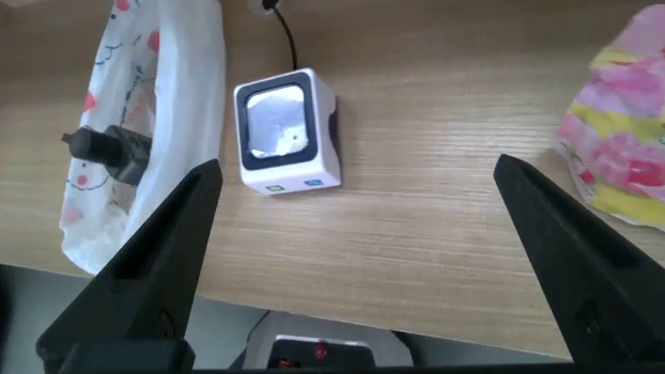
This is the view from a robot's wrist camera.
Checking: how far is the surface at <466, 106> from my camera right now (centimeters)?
The depth is 35.7cm.
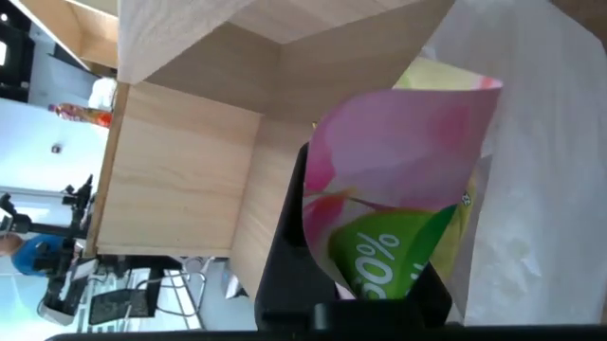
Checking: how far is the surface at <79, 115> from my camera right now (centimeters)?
The depth is 116.9cm.
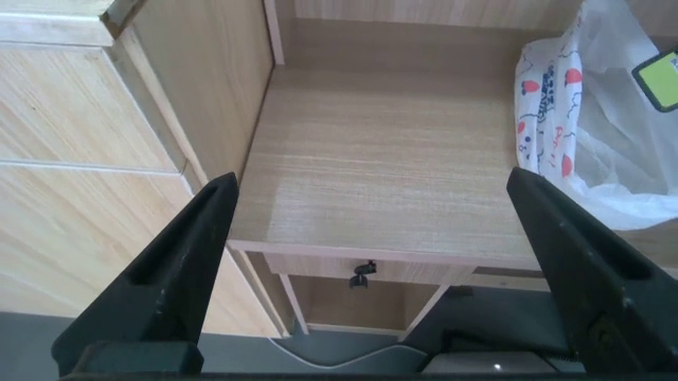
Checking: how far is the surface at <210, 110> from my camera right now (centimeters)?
The depth is 34.1cm.
